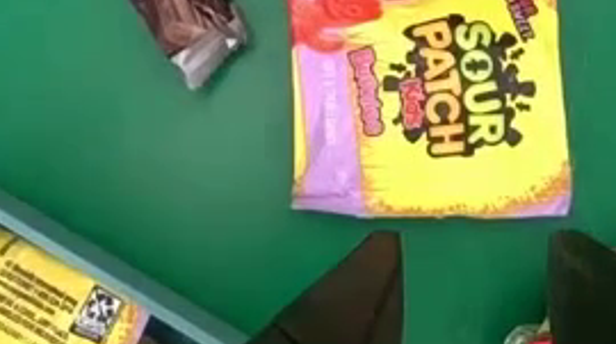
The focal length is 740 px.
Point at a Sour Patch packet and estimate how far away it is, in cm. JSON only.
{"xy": [427, 62], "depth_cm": 20.5}
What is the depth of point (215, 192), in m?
0.212
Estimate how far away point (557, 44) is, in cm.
21.2
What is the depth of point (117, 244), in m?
0.210
